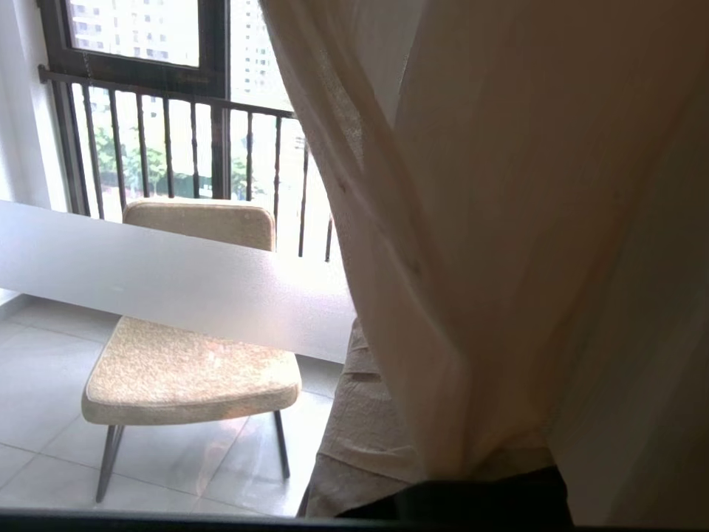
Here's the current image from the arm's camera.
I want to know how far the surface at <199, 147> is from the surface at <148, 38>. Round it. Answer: ~49cm
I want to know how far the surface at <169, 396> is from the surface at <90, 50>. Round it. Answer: ~161cm
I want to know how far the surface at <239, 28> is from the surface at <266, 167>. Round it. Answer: ~56cm
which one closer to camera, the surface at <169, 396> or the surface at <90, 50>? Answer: the surface at <169, 396>
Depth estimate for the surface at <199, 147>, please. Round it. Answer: ~214cm
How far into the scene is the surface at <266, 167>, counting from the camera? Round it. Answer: ~209cm
